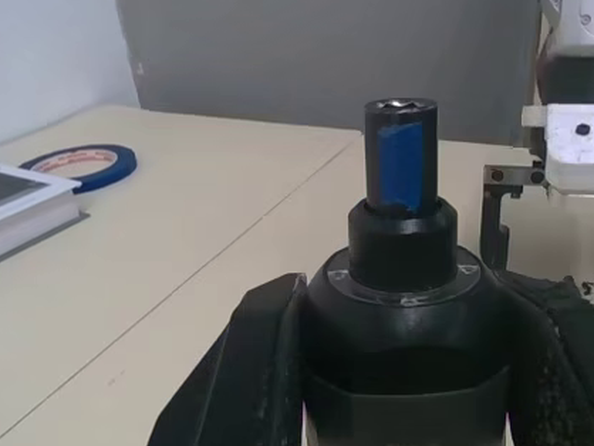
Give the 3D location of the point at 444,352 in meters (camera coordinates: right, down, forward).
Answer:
(0.020, 0.018, 0.074)

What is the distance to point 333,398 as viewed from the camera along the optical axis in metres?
0.081

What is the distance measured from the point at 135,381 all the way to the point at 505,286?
0.255 metres

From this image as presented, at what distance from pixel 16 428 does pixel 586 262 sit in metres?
0.343

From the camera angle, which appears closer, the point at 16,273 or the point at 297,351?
the point at 297,351

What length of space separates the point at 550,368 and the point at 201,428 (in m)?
0.043

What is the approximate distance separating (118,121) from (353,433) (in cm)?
72.2

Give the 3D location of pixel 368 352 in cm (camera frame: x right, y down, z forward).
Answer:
(1.0, 1.8, 7.6)

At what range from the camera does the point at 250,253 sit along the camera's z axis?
407 mm

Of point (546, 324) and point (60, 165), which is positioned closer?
point (546, 324)

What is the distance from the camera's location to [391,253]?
0.077 meters

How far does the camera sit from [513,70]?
2.172 feet

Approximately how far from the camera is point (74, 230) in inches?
18.04

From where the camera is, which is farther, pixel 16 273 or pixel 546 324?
pixel 16 273

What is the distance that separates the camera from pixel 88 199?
20.44 inches

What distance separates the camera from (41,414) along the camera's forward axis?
282 mm

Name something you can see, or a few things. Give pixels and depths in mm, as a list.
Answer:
- electric screwdriver (404,368): 75 mm

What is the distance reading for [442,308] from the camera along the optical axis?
0.076m
